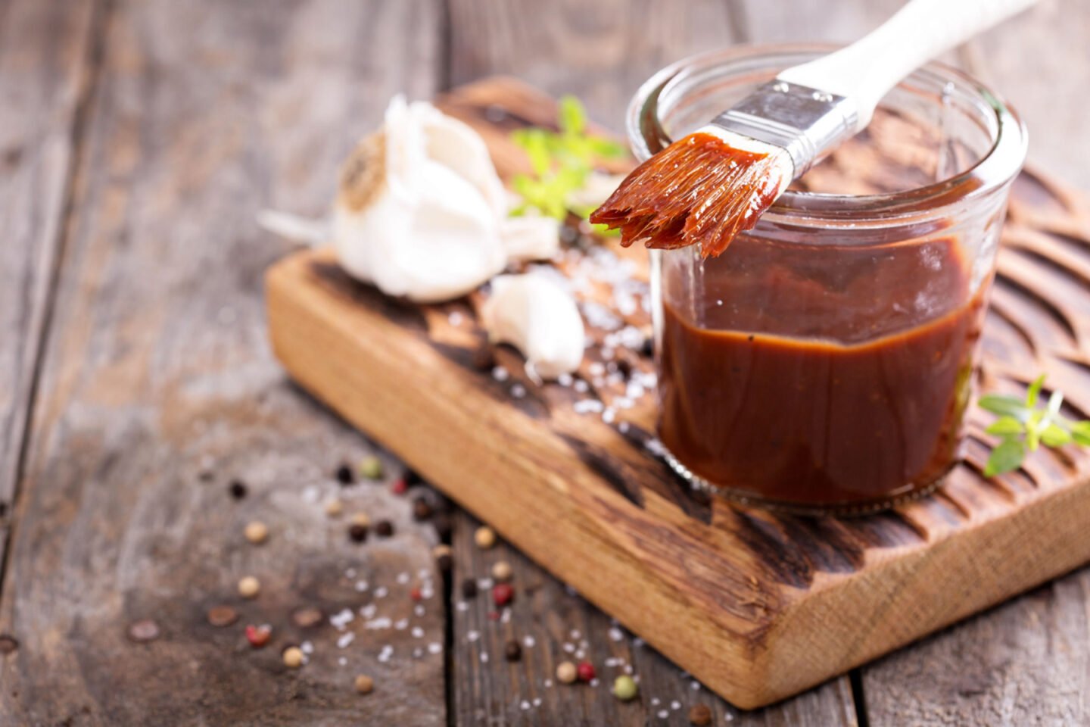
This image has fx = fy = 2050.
(1) Would a 0.014 meters slot accommodate the green herb sprig near column 560, row 163 widthwise? (Y/N)
Solution: N
(2) Edge to edge, how wide is the bbq sauce near column 820, row 371? Use m. Answer in a sentence.
Solution: The span of the bbq sauce near column 820, row 371 from edge to edge is 0.07 meters.
(3) I'm wondering whether the glass jar near column 834, row 294 is less wide than 0.094 meters. (Y/N)
Solution: Y
(4) Any idea how wide the white garlic clove near column 535, row 322 is? Use m. Answer in a sentence.
Solution: To grasp the white garlic clove near column 535, row 322, the gripper must open about 0.02 meters.
(5) Actual length of the jar rim near column 848, row 204, please. Use m. Answer in a sentence.
Solution: Physically, the jar rim near column 848, row 204 is about 0.08 meters in length.
(6) Please tell me how long the white garlic clove near column 535, row 322 is. Use m. Answer in a sentence.
Solution: The longest visible dimension of the white garlic clove near column 535, row 322 is 0.03 meters.
